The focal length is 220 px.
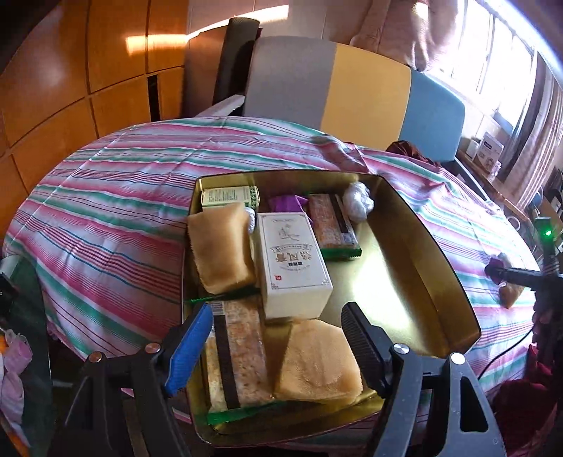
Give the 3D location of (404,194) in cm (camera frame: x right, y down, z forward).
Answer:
(25.9, -10.4, 37.5)

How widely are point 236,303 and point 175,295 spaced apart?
7.5 cm

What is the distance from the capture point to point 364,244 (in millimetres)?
273

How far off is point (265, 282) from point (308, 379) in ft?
0.26

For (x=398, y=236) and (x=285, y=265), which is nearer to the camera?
(x=285, y=265)

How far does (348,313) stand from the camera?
0.10m

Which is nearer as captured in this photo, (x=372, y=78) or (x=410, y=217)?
(x=410, y=217)

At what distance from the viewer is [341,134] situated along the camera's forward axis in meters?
0.88

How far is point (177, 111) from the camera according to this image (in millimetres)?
1028

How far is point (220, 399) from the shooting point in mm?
124

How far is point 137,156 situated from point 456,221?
741 millimetres

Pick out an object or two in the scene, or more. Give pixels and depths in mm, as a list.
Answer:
- cream box (294, 260): 176 mm
- crumpled white ball (357, 202): 262 mm
- gold tin (405, 281): 239 mm
- long wrapped snack bar (239, 355): 147 mm
- tan sponge (318, 362): 132 mm

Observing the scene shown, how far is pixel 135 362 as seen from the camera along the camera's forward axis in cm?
5.9

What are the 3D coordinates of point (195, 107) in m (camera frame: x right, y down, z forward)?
(-0.512, -0.874, 1.090)

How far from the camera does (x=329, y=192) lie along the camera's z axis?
310 mm

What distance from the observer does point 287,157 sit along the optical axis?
1.324 ft

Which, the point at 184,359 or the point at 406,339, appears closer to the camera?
the point at 184,359

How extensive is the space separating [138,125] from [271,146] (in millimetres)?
459
